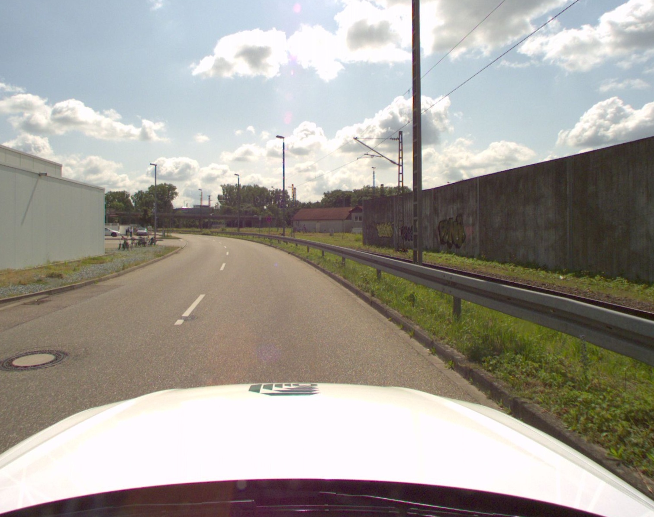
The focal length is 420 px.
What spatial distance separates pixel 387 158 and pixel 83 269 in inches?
763

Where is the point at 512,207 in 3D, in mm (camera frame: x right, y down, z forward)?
(7711, -2205, 18862)

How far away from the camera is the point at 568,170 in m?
15.6

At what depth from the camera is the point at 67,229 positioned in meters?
15.5

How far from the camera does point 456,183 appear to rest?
23.9 meters

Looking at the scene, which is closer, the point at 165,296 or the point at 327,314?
the point at 327,314

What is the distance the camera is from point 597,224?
1457cm

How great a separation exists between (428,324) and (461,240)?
1859cm

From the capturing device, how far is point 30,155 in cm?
1619

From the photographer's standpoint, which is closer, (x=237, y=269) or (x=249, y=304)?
(x=249, y=304)

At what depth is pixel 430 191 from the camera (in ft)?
91.0

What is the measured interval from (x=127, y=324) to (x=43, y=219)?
10128 mm

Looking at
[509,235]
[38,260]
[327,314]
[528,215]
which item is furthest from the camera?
[509,235]

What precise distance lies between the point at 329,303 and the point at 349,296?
35.8 inches

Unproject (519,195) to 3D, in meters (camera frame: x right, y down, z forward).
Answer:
(7.80, -2.61, 18.31)

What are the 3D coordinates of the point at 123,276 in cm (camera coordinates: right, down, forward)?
(-694, 61, 1351)

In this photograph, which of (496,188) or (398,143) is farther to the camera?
(398,143)

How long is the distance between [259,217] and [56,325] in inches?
1541

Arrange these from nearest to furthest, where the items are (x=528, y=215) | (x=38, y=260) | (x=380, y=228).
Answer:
(x=38, y=260)
(x=528, y=215)
(x=380, y=228)

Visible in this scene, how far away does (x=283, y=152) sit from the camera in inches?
1559

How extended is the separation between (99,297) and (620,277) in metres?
14.1

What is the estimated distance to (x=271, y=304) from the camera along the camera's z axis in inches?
325

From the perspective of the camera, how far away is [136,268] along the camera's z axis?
16107 mm
